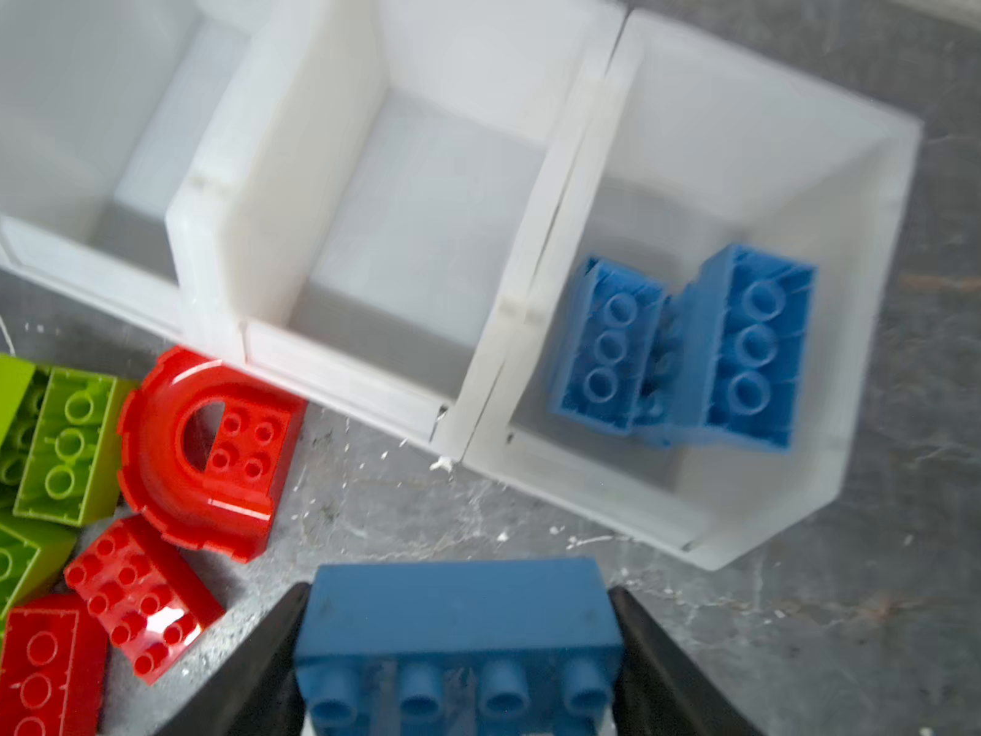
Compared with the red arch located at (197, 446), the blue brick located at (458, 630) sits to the right in the photo.
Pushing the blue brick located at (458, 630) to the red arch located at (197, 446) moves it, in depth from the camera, farther
